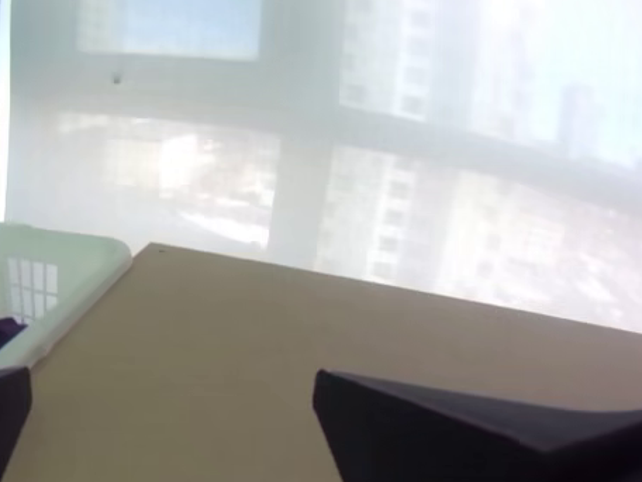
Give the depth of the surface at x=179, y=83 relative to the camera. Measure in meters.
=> 0.712 meters
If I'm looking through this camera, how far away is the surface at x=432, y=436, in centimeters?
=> 7.2 centimeters
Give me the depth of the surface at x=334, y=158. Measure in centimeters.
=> 75.0 centimeters
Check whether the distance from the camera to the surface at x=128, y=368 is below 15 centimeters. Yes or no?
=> No
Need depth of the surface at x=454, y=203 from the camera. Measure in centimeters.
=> 77.2 centimeters
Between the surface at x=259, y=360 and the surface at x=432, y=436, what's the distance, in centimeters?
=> 31.7 centimeters
